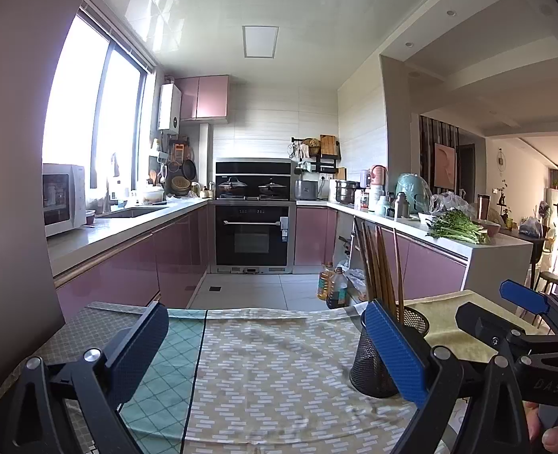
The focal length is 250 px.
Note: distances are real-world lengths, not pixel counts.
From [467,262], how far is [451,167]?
3503 mm

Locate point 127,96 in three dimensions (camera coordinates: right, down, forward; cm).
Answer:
(-140.0, -124.5, 173.6)

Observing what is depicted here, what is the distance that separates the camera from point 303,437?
0.630 feet

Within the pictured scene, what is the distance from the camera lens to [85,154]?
49.94 inches

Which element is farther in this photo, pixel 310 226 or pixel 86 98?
pixel 310 226

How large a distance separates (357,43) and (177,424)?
100.14 inches

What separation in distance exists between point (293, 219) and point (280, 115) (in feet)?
4.508

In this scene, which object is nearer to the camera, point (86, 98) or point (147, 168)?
point (86, 98)

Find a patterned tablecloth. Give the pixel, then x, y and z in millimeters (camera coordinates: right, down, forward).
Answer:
(264,374), at (-18, 204, 296)

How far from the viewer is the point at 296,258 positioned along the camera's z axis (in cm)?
266.1

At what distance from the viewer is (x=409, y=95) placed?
1.785 metres

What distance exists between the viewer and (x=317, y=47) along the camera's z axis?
72.71 inches

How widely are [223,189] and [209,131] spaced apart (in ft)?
2.754

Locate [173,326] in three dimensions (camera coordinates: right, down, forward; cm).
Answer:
(-18.9, 17.8, 38.9)

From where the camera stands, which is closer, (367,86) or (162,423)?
(162,423)

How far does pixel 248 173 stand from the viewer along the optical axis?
276.4 cm

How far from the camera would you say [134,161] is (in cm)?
208.1

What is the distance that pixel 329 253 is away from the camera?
102.85 inches
